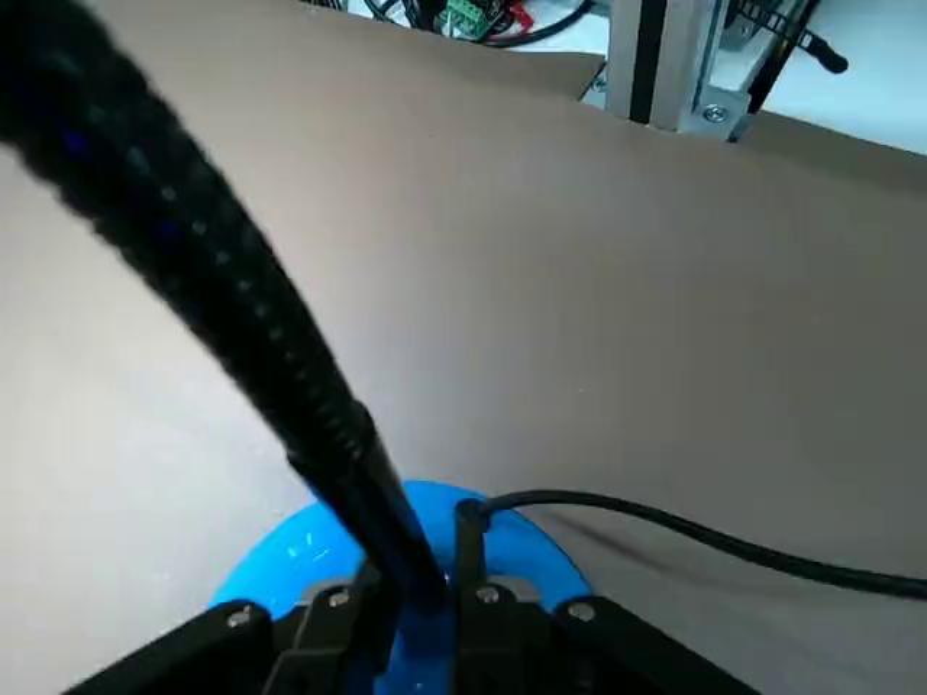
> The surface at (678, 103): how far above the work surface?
1.9 cm.
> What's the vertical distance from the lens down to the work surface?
19.9 cm.
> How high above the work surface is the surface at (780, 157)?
0.0 cm.
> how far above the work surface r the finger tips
4.0 cm.
